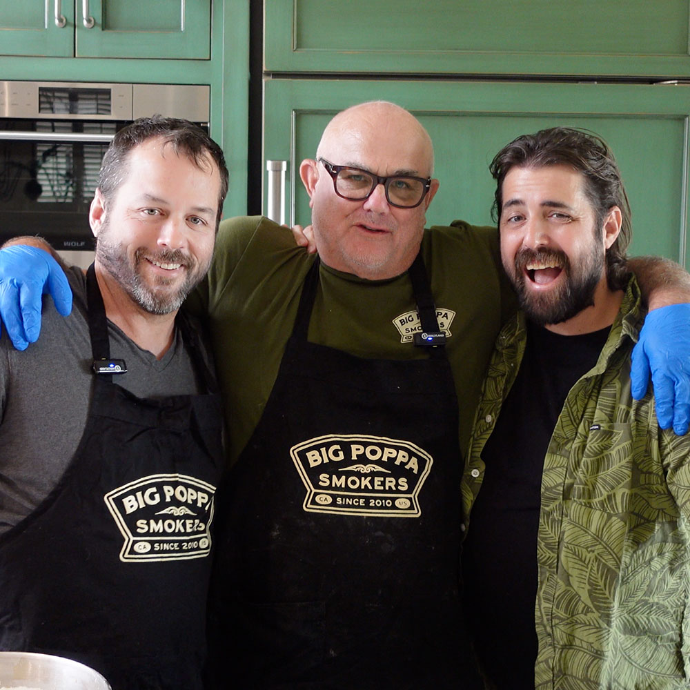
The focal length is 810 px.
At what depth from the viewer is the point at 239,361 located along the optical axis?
131 centimetres

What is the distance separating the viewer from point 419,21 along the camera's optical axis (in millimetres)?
1997

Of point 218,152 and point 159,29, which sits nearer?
point 218,152

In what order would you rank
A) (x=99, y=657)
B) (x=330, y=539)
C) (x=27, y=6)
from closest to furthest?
1. (x=99, y=657)
2. (x=330, y=539)
3. (x=27, y=6)

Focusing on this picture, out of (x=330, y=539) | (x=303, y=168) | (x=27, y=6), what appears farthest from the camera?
(x=27, y=6)

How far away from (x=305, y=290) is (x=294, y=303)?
33 mm

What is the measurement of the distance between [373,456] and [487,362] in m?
0.28

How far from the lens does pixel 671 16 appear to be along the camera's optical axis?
2.00 m

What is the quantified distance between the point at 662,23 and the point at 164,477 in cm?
168

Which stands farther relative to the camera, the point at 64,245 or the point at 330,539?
the point at 64,245

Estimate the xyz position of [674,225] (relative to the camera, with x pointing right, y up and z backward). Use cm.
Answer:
(83, 30, -204)

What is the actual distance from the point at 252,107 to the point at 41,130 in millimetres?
529

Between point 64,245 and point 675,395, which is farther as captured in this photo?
point 64,245

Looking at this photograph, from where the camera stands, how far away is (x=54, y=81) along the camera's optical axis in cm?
199

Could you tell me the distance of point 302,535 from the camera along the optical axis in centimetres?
122

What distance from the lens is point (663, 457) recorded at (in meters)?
1.12

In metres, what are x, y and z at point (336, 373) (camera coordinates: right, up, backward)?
(-0.01, -0.05, -1.29)

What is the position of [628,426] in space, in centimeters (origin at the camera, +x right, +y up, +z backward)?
(40, -12, -115)

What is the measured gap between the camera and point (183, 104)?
200cm

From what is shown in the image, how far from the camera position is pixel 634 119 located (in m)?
2.02

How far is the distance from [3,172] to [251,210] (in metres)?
0.63

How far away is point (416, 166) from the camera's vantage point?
1.41 m

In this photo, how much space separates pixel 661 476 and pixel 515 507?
0.71ft
